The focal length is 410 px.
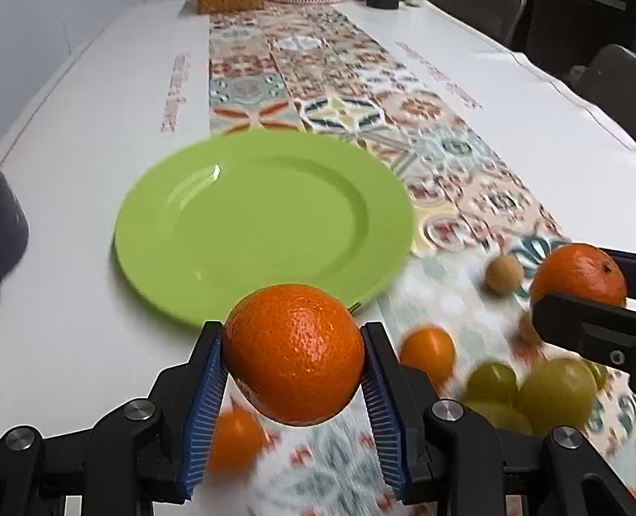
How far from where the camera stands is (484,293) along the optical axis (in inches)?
10.68

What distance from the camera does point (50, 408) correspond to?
0.196 m

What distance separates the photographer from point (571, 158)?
40.8 centimetres

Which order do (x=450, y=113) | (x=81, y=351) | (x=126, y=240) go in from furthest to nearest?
(x=450, y=113) → (x=126, y=240) → (x=81, y=351)

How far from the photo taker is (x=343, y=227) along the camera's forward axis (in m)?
0.305

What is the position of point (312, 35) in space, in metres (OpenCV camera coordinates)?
(-0.005, -0.396, 0.664)

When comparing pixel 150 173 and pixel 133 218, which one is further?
pixel 150 173

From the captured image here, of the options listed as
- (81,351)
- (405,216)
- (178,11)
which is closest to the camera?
(81,351)

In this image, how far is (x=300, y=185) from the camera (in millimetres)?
338

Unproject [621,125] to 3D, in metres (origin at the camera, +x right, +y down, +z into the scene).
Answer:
(0.478, -0.194, 0.491)

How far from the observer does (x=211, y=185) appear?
33.3 centimetres

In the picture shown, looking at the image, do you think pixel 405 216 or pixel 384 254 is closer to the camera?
pixel 384 254

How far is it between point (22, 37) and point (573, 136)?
170.1 centimetres

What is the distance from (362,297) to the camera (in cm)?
24.2

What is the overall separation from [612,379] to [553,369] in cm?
9.0

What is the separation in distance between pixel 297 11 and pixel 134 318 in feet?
2.690

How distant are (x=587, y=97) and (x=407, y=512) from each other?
2.195ft

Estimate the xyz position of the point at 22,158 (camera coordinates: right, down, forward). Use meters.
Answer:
(-0.343, -0.110, 0.382)

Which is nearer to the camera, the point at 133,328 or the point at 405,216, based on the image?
the point at 133,328

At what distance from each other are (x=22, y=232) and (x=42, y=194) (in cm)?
8.1

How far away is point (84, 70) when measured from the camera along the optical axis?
0.576m

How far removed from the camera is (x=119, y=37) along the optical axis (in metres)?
0.709

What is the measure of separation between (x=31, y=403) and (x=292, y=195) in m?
0.247
